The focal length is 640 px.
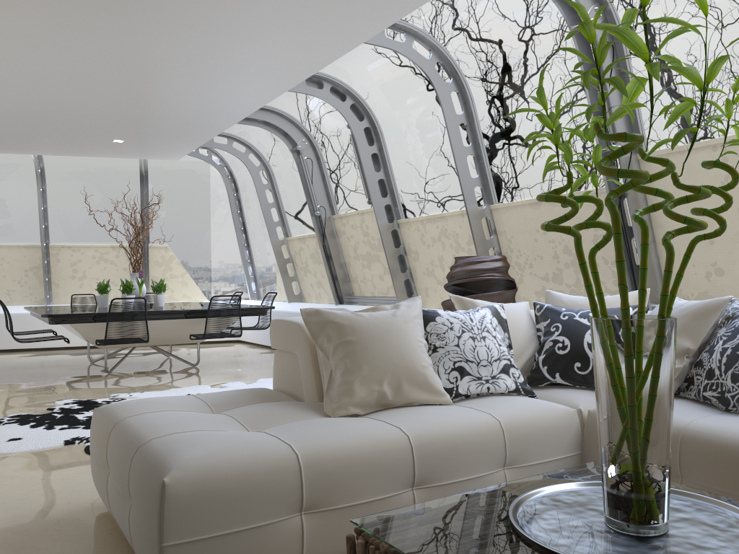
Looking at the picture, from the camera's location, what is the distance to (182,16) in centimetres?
444

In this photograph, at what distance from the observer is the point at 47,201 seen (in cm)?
1035

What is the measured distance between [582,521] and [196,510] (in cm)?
112

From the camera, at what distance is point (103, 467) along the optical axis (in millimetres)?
2729

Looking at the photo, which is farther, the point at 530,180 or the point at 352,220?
the point at 352,220

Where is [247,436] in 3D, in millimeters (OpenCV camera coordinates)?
(-443, 577, 2319)

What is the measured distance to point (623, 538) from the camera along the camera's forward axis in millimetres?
1509

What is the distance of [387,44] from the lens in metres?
5.45

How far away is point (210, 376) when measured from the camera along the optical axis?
7143 millimetres

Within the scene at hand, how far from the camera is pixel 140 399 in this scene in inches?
119

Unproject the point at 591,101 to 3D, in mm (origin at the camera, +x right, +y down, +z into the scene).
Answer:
(1558, -1234, 4494)

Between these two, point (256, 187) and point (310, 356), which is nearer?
point (310, 356)

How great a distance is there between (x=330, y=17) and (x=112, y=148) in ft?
17.3

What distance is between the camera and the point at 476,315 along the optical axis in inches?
125

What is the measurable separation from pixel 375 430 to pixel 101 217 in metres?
9.50

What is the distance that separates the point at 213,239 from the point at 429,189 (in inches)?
223

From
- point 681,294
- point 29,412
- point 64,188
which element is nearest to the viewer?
point 681,294

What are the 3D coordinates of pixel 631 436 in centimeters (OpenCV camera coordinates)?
(62, 38, 152)

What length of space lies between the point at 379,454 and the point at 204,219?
9.45 metres

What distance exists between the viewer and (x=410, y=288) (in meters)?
7.51

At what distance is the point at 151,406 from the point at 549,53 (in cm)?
395

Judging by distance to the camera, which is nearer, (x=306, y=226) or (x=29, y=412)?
(x=29, y=412)

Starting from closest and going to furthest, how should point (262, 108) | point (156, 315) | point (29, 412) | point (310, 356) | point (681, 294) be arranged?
point (310, 356)
point (681, 294)
point (29, 412)
point (156, 315)
point (262, 108)
